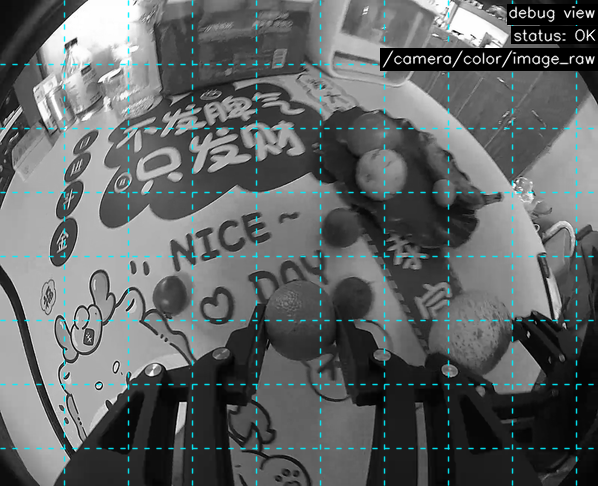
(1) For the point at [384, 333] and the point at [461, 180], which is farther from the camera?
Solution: the point at [461, 180]
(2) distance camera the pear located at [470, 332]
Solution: 0.108m
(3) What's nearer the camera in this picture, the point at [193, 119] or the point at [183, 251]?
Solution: the point at [183, 251]
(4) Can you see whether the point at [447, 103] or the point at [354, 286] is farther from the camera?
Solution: the point at [447, 103]
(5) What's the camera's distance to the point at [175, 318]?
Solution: 0.160m
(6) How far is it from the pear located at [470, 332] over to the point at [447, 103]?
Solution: 2.051m
